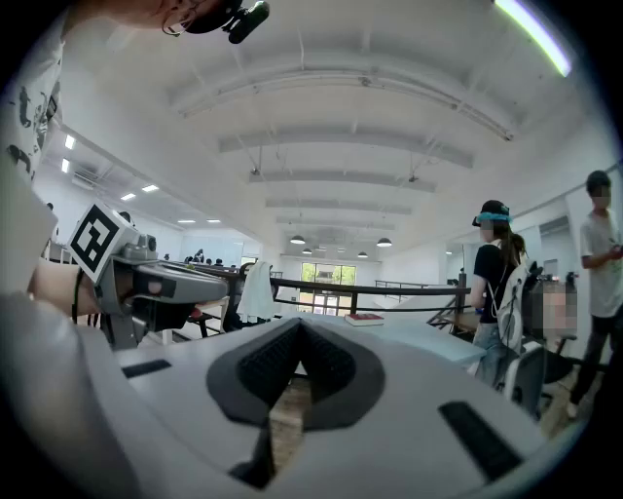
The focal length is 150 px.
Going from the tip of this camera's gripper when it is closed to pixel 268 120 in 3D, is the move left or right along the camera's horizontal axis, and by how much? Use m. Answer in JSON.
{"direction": "left", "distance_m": 0.704}

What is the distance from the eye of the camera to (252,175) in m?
3.759

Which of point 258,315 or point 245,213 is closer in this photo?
point 258,315

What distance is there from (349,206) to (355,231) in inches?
72.73

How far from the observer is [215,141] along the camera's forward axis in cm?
246.6

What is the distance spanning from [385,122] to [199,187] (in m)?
3.833

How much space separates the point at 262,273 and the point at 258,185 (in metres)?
3.810

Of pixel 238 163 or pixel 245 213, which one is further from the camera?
pixel 245 213

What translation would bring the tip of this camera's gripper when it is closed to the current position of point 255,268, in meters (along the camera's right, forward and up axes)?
(-0.465, 1.186, -0.136)

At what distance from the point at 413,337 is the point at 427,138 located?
11.307ft

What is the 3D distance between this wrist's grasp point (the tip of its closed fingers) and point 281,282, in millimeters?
1469

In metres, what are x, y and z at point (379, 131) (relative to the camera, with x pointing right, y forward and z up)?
(1.351, 2.186, 2.197)

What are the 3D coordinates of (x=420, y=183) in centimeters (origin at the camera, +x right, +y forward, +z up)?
(327.2, 347.4, 186.1)

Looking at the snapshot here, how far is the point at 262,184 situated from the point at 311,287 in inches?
150.36

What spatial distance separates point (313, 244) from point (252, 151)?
4.588 meters

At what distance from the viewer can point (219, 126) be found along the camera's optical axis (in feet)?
6.837

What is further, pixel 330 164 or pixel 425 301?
pixel 330 164

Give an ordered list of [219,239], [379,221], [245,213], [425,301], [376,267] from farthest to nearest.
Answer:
[376,267], [379,221], [219,239], [245,213], [425,301]

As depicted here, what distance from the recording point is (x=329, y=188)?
171.95 inches

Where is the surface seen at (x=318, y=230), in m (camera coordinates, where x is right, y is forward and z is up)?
(0.520, 6.689, 0.790)

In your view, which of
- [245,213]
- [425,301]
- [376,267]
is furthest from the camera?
[376,267]

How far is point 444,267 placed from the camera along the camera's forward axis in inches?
140.36

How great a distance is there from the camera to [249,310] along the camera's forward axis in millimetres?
1150

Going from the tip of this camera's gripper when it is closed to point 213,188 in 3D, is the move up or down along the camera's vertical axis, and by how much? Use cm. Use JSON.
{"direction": "up", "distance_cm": 142.7}

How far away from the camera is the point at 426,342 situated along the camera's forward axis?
62.2cm

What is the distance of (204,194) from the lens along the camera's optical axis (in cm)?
274.5

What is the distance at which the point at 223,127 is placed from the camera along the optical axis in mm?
2129
